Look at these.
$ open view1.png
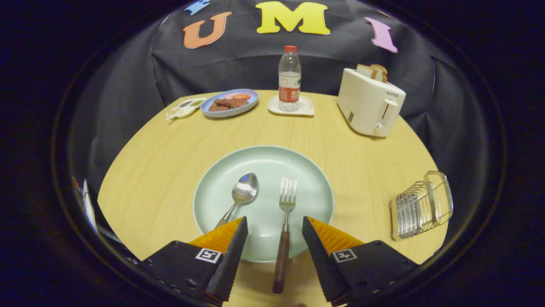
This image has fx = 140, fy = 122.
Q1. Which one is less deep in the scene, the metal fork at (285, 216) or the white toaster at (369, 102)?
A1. The metal fork.

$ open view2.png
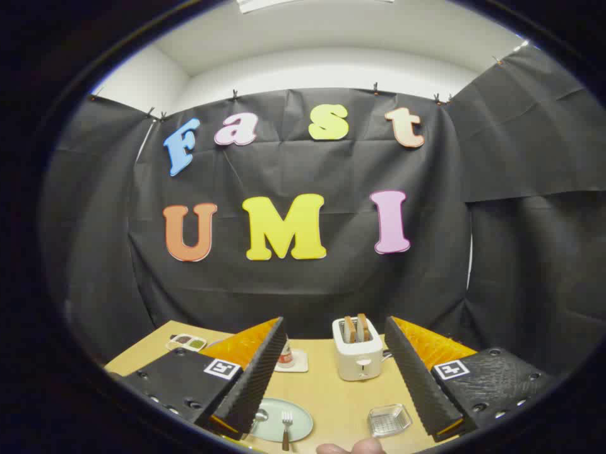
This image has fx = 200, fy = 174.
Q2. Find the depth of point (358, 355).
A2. About 386 millimeters.

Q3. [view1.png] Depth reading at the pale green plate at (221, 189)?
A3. I'd say 208 millimeters.

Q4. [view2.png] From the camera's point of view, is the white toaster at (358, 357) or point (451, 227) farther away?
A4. Looks like point (451, 227).

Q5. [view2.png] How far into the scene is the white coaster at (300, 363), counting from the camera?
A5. Close to 533 millimeters.

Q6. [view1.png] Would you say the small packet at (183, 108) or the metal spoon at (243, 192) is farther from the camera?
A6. The small packet, by depth.

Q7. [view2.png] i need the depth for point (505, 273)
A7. I'd say 460 millimeters.

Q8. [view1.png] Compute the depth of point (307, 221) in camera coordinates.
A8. 129 millimeters, roughly.

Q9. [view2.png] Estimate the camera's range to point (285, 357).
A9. Close to 493 millimeters.

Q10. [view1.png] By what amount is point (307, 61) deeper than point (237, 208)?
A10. Point (307, 61) sits 308 millimeters further back.

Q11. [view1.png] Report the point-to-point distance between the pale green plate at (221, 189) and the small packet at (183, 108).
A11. 450 millimeters

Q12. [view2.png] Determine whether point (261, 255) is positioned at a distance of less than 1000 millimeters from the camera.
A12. Yep.

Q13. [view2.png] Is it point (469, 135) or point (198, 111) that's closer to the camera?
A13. Point (469, 135) is nearer.

